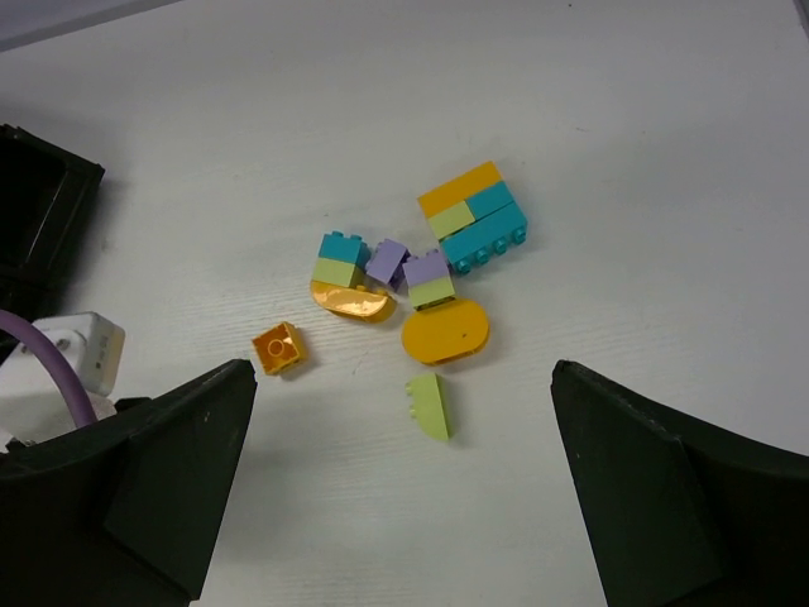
the square orange brick seen at column 279, row 348 real width (centimeters)	4
the square orange brick seen at column 279, row 348 depth value (centimeters)	40
lens-to-purple brick seen at column 383, row 268 distance (centimeters)	37
